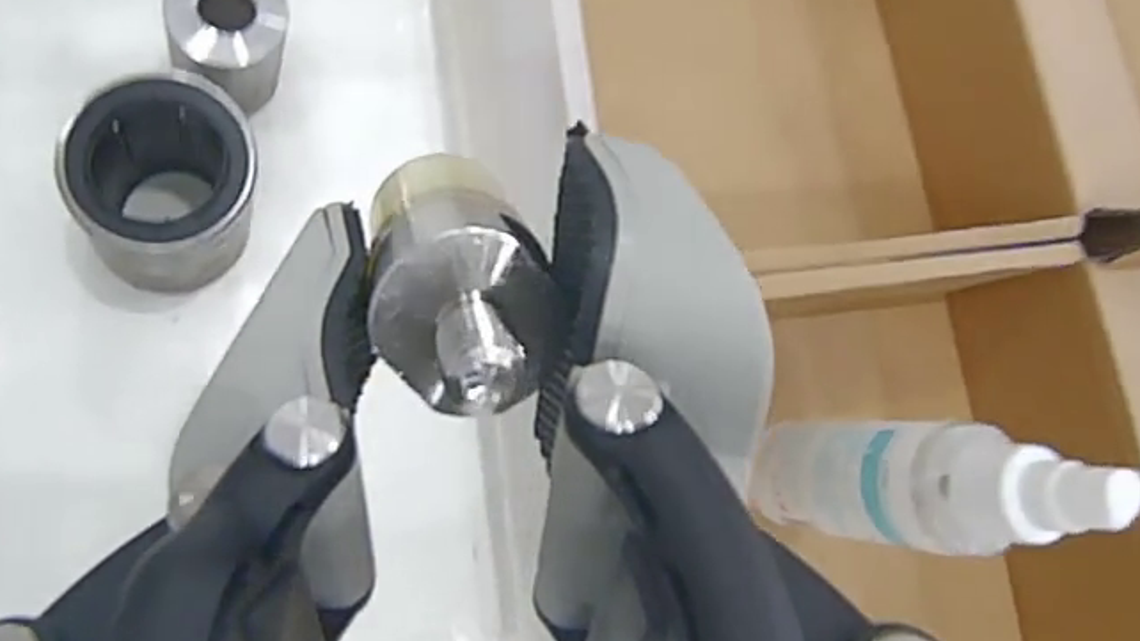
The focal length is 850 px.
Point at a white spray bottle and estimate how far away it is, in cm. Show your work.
Location: (929, 485)
Endpoints: (945, 557), (952, 422)
Apparent size = sqrt((952 - 945)^2 + (557 - 422)^2) = 135 px
Real size: about 3.9 cm
Depth = focal length * real size / apparent size = 850 * 3.9 / 135 = 24.6 cm
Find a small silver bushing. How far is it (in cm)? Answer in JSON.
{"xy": [229, 15], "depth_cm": 26.4}
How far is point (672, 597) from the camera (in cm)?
7.4
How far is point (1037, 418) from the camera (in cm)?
33.5
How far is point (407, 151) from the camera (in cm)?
32.0
